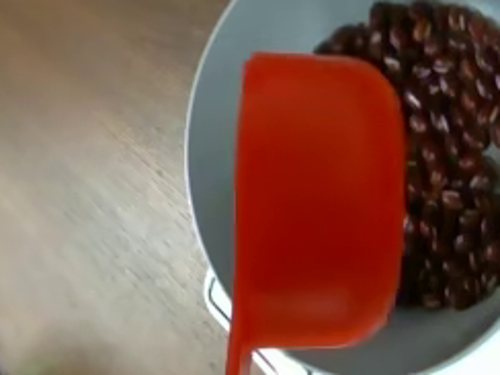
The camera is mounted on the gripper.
The overall length of the scoop at pixel x=320, y=130 works out to 47mm.
